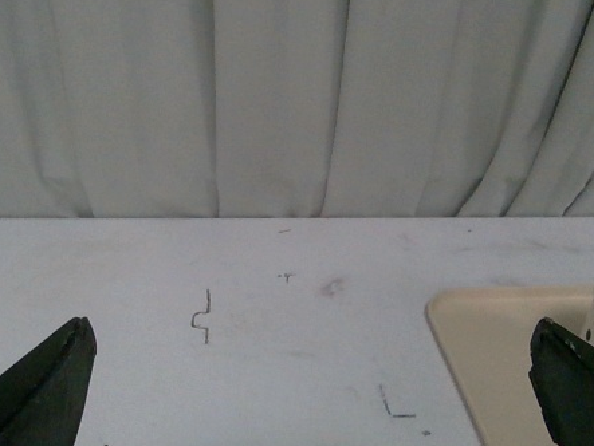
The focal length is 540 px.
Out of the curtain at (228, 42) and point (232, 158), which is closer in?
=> the curtain at (228, 42)
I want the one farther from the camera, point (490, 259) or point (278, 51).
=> point (490, 259)
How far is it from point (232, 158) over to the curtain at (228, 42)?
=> 12.4 cm
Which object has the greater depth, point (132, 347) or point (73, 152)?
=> point (73, 152)
